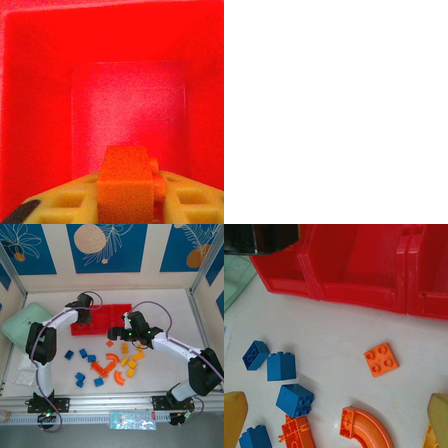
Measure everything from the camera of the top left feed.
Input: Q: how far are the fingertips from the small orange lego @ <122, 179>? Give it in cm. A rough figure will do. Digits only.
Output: 3
